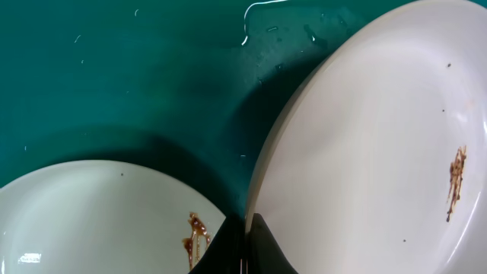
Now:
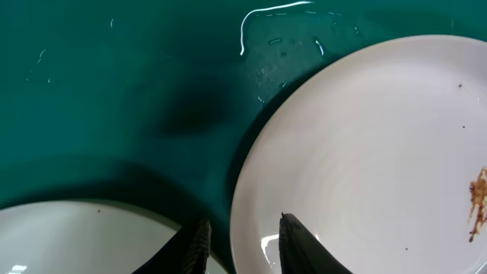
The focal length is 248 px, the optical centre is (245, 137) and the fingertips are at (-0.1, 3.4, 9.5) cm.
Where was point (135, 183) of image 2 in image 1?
[152, 150]
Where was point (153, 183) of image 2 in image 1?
[167, 150]
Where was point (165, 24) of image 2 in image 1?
[181, 15]
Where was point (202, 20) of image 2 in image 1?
[212, 11]
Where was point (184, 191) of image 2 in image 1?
[192, 156]
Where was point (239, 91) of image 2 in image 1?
[241, 71]
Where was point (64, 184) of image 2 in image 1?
[94, 149]
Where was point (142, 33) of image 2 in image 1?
[162, 22]
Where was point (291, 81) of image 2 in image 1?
[286, 63]
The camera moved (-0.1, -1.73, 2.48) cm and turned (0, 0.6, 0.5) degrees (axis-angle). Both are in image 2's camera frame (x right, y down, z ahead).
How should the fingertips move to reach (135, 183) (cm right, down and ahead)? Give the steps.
Same point in image 1: (152, 150)
Lens distortion: small
Without the rotation = (152, 150) rotated by (0, -0.6, -0.5) degrees = (149, 151)
Shift in y = 151 − 183 = -32 px
Pixels from centre = 151 − 137 = 14 px
Depth = (focal length × move down − pixels from centre × move ahead) / shift = (248 × (-1.73) − 14 × 2.48) / (-32) = (-429.04 − 34.72) / (-32) = -463.76 / (-32) = 14.5 cm
Right of the camera = (x − centre x) × depth / focal length = (135 − 245) × 14.5 / 248 = -6.4 cm
Down from the camera = (y − centre y) × depth / focal length = (183 − 137) × 14.5 / 248 = 2.7 cm
From the fingertips = (right, down, depth) − fingertips = (-6.4, 2.7, 14.5) − (-0.1, 3.4, 9.5) = (-6.3, -0.7, 5.0) cm
Between the fingers? no
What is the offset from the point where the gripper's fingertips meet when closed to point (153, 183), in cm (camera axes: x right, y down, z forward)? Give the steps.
Same point in image 1: (167, 150)
Lens distortion: small
Without the rotation = (167, 150) rotated by (0, -0.6, -0.5) degrees = (164, 151)
Shift in y = 151 − 183 = -32 px
Pixels from centre = 151 − 137 = 14 px
Depth = (focal length × move down − pixels from centre × move ahead) / shift = (248 × (-1.73) − 14 × 2.48) / (-32) = (-429.04 − 34.72) / (-32) = -463.76 / (-32) = 14.5 cm
Right of the camera = (x − centre x) × depth / focal length = (153 − 245) × 14.5 / 248 = -5.4 cm
Down from the camera = (y − centre y) × depth / focal length = (183 − 137) × 14.5 / 248 = 2.7 cm
From the fingertips = (right, down, depth) − fingertips = (-5.4, 2.7, 14.5) − (-0.1, 3.4, 9.5) = (-5.3, -0.7, 5.0) cm
Between the fingers? no
